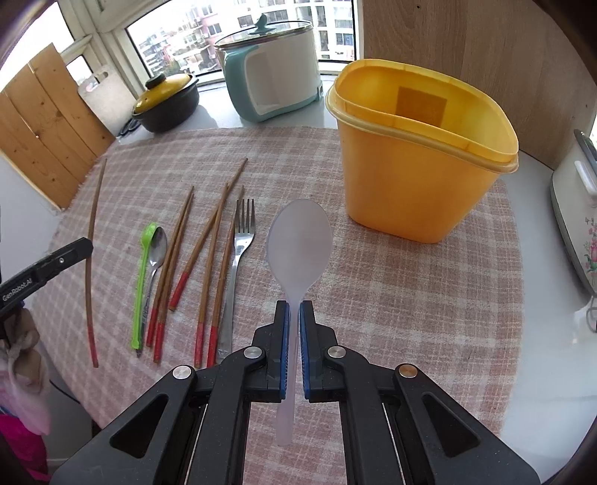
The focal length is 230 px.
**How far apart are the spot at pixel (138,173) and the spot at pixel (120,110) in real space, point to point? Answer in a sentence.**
That's roughly 0.373 metres.

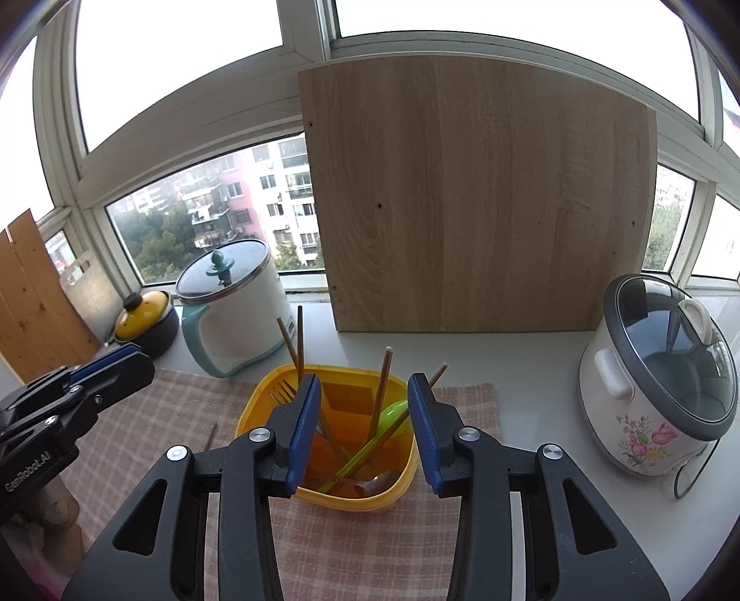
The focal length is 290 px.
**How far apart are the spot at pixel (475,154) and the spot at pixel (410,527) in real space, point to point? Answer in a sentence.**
That's roughly 0.437 metres.

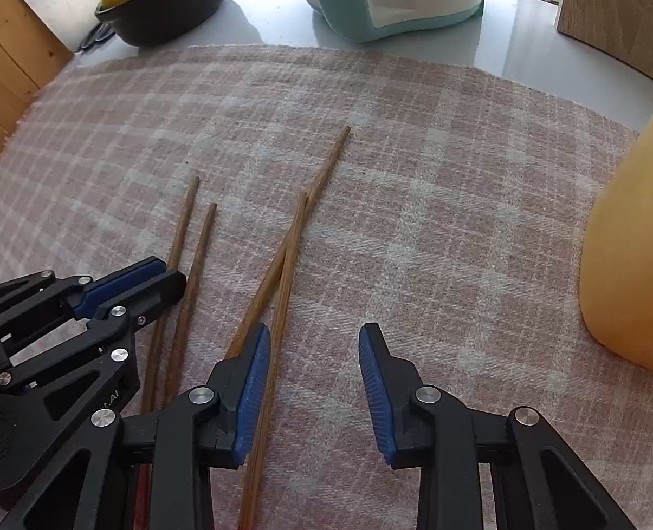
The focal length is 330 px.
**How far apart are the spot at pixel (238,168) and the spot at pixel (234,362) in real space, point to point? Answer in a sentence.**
That's roughly 0.131 metres.

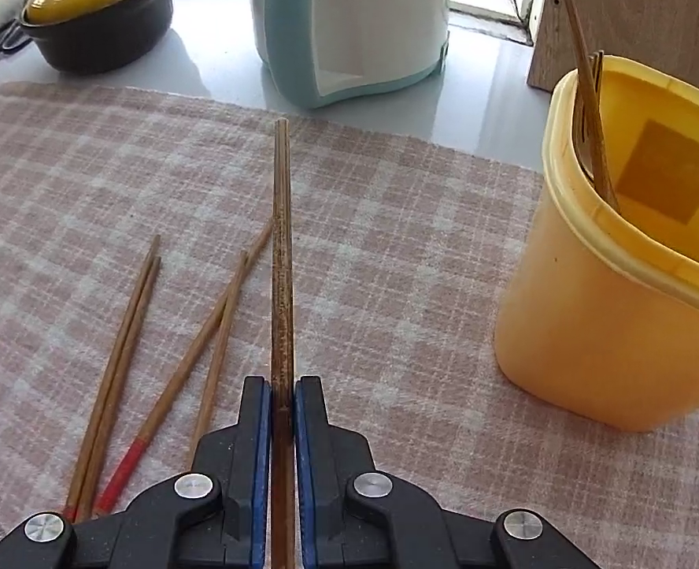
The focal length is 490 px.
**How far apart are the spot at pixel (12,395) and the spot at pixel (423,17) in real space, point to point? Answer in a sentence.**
That's roughly 0.378 metres.

